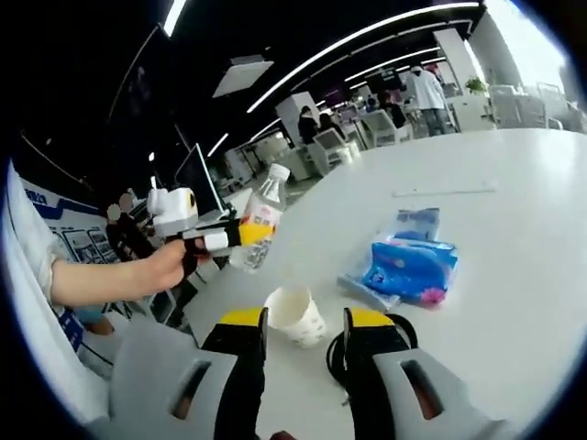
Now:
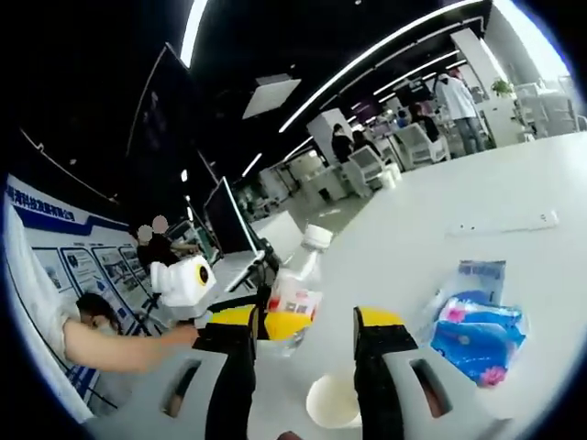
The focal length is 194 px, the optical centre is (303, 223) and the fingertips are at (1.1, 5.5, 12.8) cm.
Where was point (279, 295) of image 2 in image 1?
[249, 213]
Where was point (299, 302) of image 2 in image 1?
[264, 217]
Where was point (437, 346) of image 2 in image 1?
[375, 271]
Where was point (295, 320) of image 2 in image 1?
[261, 229]
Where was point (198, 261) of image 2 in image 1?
[188, 190]
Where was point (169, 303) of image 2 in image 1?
[162, 221]
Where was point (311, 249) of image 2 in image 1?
[274, 179]
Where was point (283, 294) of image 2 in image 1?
[252, 211]
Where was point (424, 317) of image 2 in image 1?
[364, 250]
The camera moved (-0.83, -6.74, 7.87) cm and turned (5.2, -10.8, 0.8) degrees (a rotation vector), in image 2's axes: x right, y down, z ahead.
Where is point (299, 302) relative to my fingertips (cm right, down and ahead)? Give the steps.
Match in image 1: (264, 217)
Lens distortion: too large to triangulate
Estimated depth ≈ 19.4 cm
Right of the camera ≈ -0.4 cm
Down from the camera ≈ 8.4 cm
From the fingertips = (right, down, depth) − fingertips = (-0.4, 8.4, 19.4) − (1.1, 5.5, 12.8) = (-1.5, 2.9, 6.6) cm
Would the fingertips close on that exact spot? no
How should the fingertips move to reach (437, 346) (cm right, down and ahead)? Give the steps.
Match in image 1: (375, 271)
Lens distortion: too large to triangulate
Estimated depth ≈ 16.6 cm
Right of the camera ≈ 17.4 cm
Down from the camera ≈ 15.8 cm
From the fingertips = (right, down, depth) − fingertips = (17.4, 15.8, 16.6) − (1.1, 5.5, 12.8) = (16.3, 10.3, 3.8) cm
Would the fingertips close on that exact spot? no
